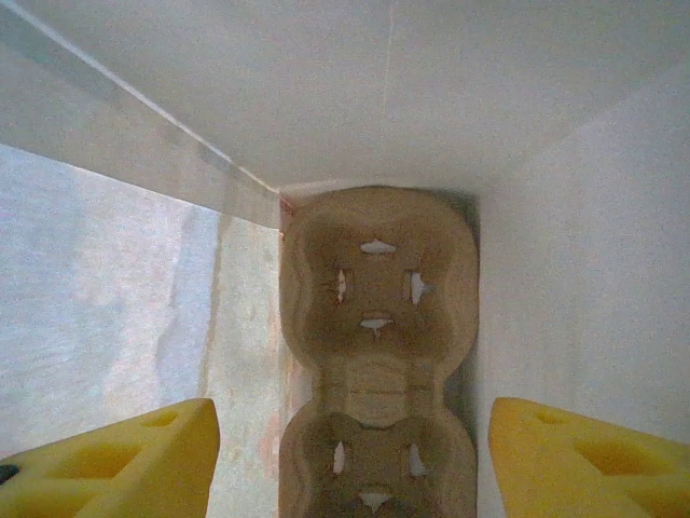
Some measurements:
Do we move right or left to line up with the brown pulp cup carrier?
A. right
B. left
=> A
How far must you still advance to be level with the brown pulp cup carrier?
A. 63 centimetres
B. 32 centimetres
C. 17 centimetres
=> C
